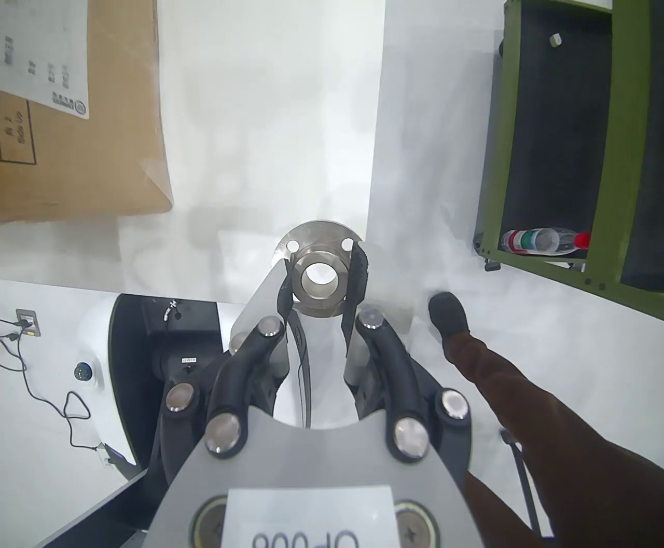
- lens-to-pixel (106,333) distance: 569mm.
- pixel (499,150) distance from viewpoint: 604mm.
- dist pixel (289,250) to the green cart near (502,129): 740mm.
